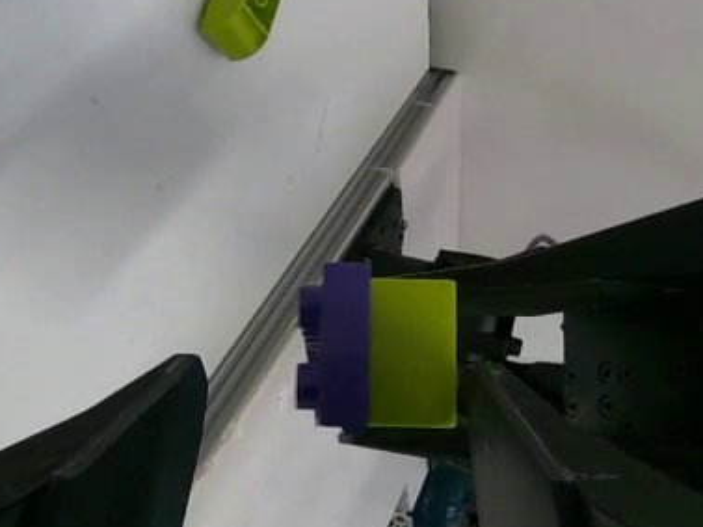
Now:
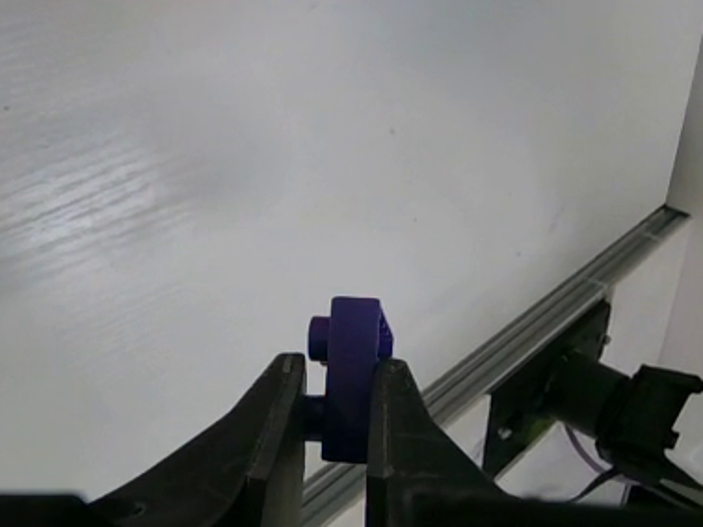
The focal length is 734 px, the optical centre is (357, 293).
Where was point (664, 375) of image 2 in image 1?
[462, 258]
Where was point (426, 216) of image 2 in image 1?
[174, 177]
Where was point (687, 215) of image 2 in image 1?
[453, 72]
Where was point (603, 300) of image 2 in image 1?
[392, 186]
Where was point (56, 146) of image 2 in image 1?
out of view
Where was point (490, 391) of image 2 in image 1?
[300, 322]
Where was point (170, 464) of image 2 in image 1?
on the gripper
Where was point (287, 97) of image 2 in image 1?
out of view
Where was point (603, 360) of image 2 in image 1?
[405, 249]
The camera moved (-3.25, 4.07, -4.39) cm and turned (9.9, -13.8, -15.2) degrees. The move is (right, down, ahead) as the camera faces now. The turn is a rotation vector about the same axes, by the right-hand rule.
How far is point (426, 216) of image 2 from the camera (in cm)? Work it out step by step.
Match in image 1: (174, 177)
Lens distortion: small
Corrected for the turn = (174, 177) rotated by (-9.9, 13.8, 15.2) degrees = (373, 286)
Shift in y = 286 - 216 = 70 px
Pixels from centre = 286 - 293 = -7 px
Depth = (focal length × move down - pixels from centre × move ahead) / shift = (734 × 4.07 - (-7) × (-4.39)) / 70 = (2987.38 - 30.73) / 70 = 2956.65 / 70 = 42.2 cm
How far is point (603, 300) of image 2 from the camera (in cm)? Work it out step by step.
Match in image 1: (392, 186)
Lens distortion: small
Corrected for the turn = (392, 186) rotated by (-9.9, 13.8, 15.2) degrees = (583, 348)
Shift in y = 348 - 300 = 48 px
Pixels from centre = 348 - 293 = 55 px
Depth = (focal length × move down - pixels from centre × move ahead) / shift = (734 × 4.07 - 55 × (-4.39)) / 48 = (2987.38 - (-241.45)) / 48 = 3228.83 / 48 = 67.3 cm
